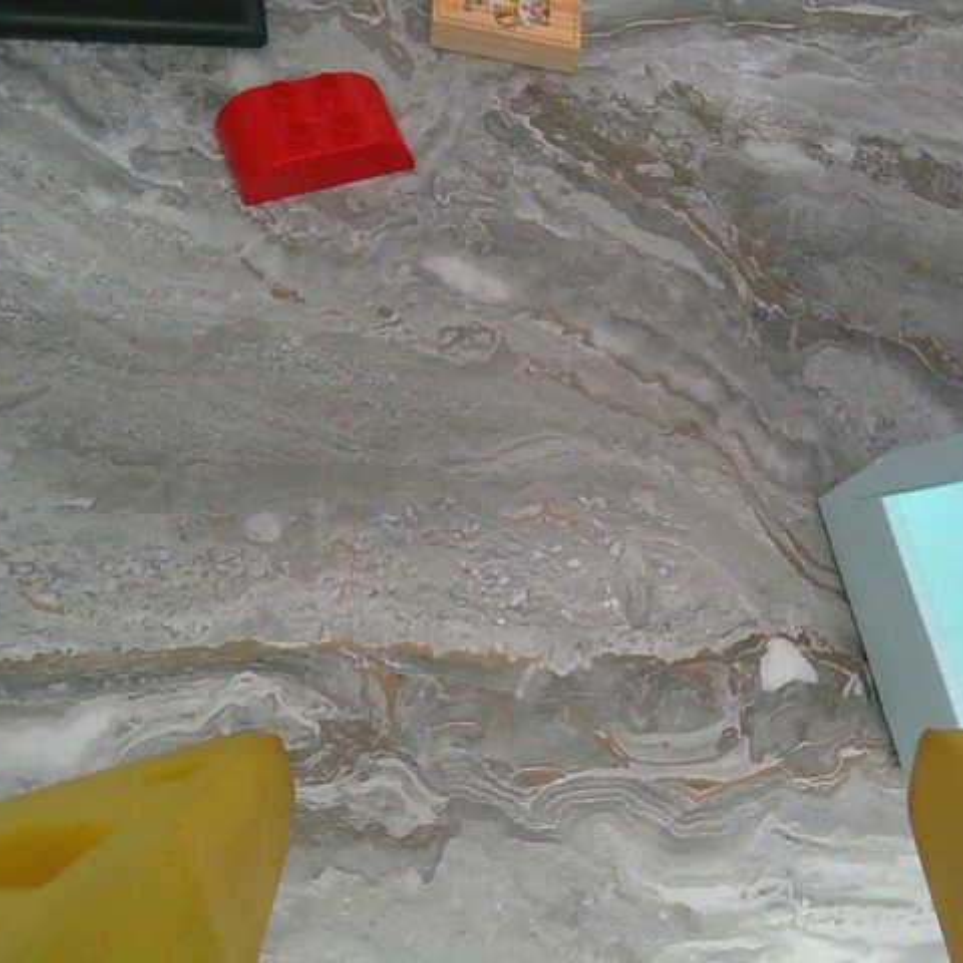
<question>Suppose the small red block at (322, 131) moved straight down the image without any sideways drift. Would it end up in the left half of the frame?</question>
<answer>Yes.</answer>
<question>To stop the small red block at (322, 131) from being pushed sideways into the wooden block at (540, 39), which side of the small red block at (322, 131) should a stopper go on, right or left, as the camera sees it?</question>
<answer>Right.</answer>
